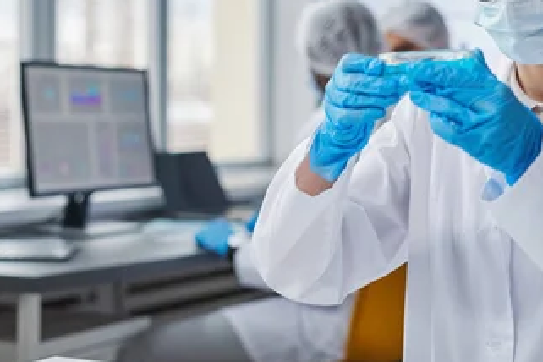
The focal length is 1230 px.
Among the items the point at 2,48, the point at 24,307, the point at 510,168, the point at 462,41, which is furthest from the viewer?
the point at 462,41

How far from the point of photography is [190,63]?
4836 millimetres

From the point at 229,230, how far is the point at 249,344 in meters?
0.30

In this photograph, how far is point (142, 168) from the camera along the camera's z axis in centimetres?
362

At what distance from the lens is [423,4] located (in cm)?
429

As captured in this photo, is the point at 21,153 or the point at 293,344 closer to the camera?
the point at 293,344

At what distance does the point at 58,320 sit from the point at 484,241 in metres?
1.52

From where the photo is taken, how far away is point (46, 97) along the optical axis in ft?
10.8

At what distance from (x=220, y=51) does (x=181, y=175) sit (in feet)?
3.89

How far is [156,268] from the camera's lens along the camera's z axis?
2949mm

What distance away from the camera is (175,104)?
15.5 ft

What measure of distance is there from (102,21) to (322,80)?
33.0 inches

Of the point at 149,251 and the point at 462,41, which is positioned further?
the point at 462,41

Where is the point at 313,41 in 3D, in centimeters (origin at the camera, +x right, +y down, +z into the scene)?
(14, -46, 405)

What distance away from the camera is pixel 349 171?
5.56ft

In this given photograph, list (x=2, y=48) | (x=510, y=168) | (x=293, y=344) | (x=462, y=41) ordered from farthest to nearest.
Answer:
(x=462, y=41) → (x=2, y=48) → (x=293, y=344) → (x=510, y=168)

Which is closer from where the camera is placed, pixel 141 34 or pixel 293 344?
pixel 293 344

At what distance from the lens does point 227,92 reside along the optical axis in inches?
202

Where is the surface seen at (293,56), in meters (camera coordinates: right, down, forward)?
(0.10, -0.54, 5.30)

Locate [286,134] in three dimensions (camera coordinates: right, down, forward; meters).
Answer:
(0.07, -0.20, 5.34)

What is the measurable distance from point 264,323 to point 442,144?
4.87ft

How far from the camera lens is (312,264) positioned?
5.59ft

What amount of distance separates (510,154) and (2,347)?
1563mm
